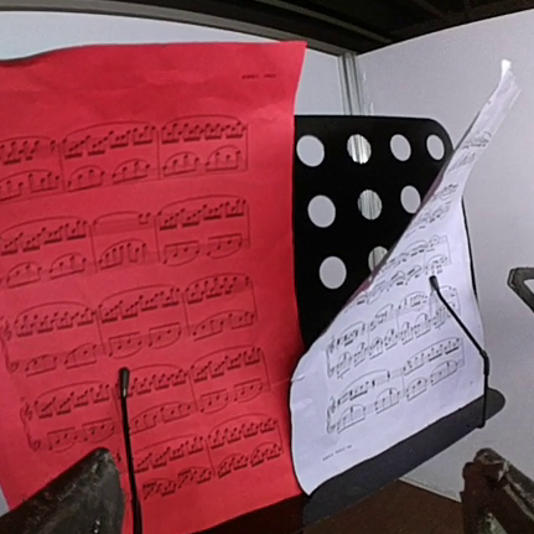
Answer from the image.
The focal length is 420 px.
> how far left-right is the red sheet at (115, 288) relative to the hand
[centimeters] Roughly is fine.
Left by 9 cm.
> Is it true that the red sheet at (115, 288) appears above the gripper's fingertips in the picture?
Yes.
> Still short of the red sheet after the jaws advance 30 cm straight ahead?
No.
